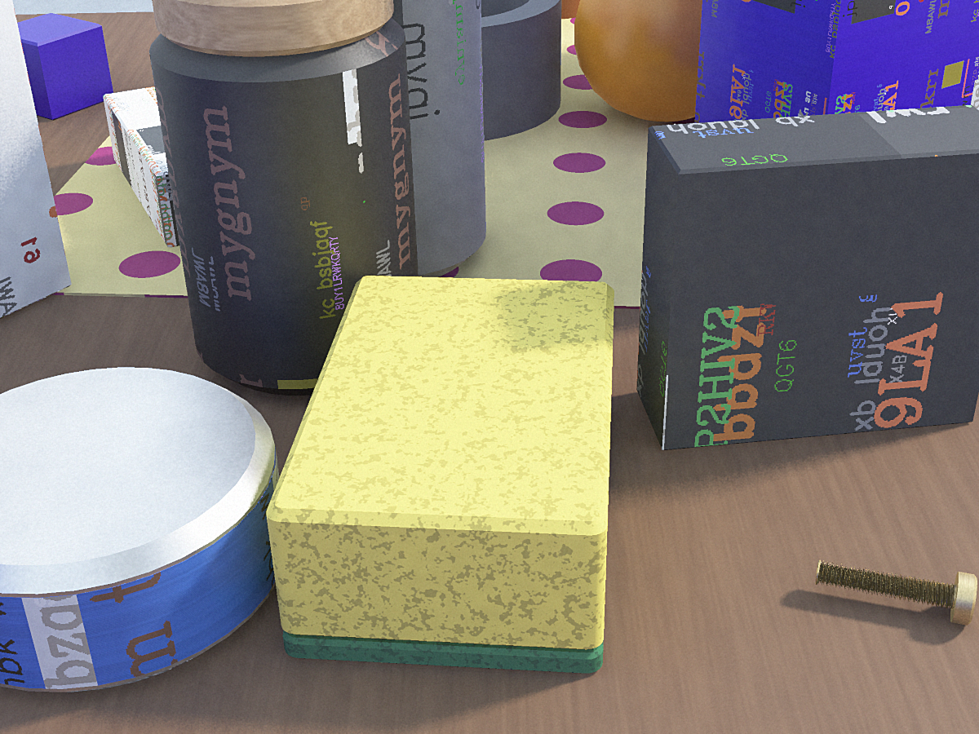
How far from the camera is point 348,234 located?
353 mm

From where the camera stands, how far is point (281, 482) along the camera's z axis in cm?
27.7

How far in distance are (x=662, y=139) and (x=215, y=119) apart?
11.3cm

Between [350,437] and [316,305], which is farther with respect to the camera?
[316,305]

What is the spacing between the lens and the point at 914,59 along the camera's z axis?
404mm

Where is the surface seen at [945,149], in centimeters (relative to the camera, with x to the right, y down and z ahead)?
(11.1, -5.3, 32.0)

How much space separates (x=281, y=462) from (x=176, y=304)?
102 mm

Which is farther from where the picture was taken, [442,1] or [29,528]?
[442,1]

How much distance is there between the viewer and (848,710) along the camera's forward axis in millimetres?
273

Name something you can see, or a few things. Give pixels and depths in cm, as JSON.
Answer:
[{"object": "bolt", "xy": [908, 588], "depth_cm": 29.4}, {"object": "sponge", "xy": [453, 479], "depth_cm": 27.6}]

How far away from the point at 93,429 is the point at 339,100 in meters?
0.10

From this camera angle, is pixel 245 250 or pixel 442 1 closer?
pixel 245 250

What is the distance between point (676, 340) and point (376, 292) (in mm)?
80

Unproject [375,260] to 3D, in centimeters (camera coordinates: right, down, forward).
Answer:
(-3.1, -2.9, 36.2)

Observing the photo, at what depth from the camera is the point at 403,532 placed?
26.7cm

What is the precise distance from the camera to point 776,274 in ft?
1.08

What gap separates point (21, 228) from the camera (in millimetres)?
419

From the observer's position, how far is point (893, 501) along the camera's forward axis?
333mm
